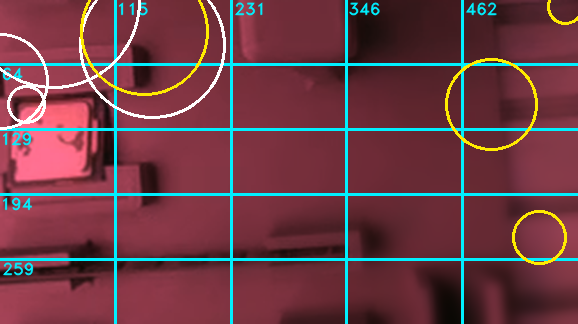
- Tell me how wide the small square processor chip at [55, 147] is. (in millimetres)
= 35
